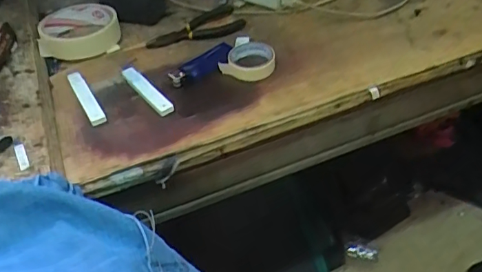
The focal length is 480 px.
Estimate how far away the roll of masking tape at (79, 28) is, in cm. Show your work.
Edges: (37, 40), (119, 23)
Physical span ~ 10.1 cm
Span in pixels = sqrt((119 - 37)**2 + (40 - 23)**2) = 84 px
Depth = focal length * physical span / span in pixels = 480 * 10.1 / 84 = 57.7 cm
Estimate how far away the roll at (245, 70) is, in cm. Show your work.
Edges: (218, 63), (275, 63)
Physical span ~ 6.2 cm
Span in pixels = 275 - 218 = 57 px
Depth = focal length * physical span / span in pixels = 480 * 6.2 / 57 = 52.2 cm
